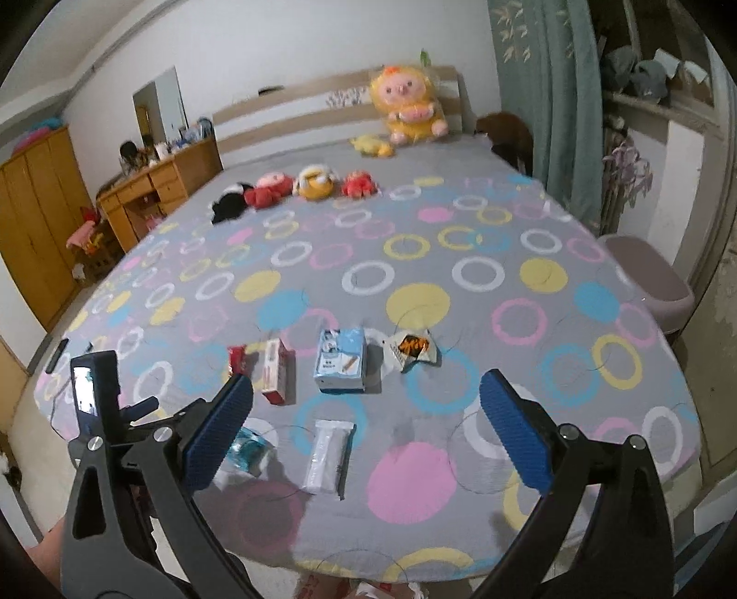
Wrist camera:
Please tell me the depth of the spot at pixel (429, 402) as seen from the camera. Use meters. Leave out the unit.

0.344

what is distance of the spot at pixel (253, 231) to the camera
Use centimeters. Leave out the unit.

84.3

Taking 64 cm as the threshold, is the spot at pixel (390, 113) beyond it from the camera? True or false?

true

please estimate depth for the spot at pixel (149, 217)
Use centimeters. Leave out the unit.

184.1

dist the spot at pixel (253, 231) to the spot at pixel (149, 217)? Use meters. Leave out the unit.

1.886

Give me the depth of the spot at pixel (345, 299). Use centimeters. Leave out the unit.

52.4

